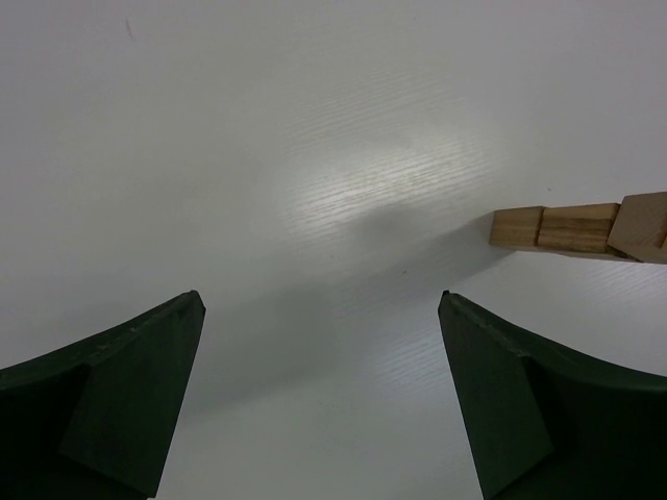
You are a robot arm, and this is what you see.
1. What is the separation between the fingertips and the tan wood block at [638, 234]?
Roughly 17.4 cm.
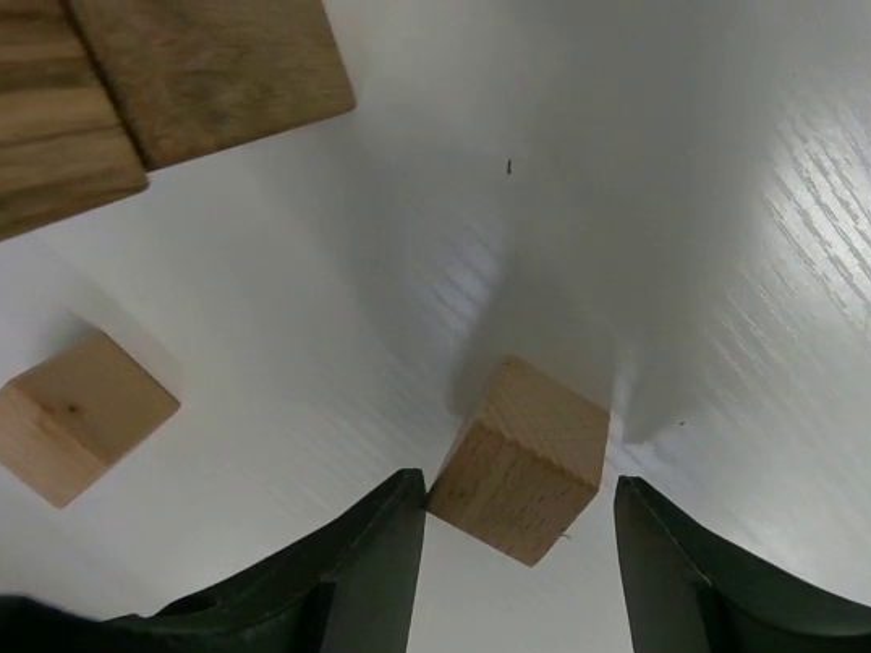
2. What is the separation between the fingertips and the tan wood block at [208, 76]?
Roughly 9.9 cm.
